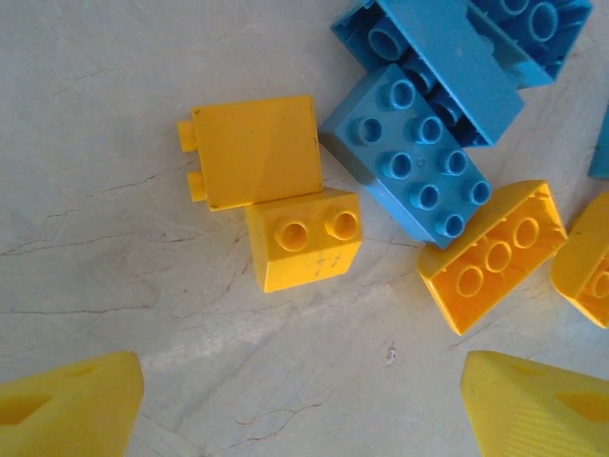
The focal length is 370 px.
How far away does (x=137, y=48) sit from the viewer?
11.4 centimetres

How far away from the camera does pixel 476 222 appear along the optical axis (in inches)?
5.80

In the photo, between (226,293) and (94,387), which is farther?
(226,293)

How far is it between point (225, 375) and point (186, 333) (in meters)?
0.02

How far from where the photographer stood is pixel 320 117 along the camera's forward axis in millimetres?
137

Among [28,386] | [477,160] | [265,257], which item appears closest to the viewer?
[28,386]

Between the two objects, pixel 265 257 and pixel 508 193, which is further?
pixel 508 193

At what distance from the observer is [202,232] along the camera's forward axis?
131 millimetres

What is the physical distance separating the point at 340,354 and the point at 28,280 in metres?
0.12

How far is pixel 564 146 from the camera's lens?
0.579 feet

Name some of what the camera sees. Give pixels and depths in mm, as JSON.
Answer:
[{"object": "small two-stud yellow brick", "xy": [304, 239], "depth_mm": 108}, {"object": "blue eight-stud brick", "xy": [409, 157], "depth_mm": 124}]

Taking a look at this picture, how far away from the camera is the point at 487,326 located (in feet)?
0.60

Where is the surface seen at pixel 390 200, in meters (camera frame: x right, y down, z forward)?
(0.033, -0.011, 0.136)

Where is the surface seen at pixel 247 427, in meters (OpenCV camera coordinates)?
(-0.021, 0.080, 0.151)

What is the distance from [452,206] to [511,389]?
0.256 feet

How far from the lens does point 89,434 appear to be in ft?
0.23

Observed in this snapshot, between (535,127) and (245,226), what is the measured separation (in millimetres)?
139

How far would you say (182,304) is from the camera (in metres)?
0.13
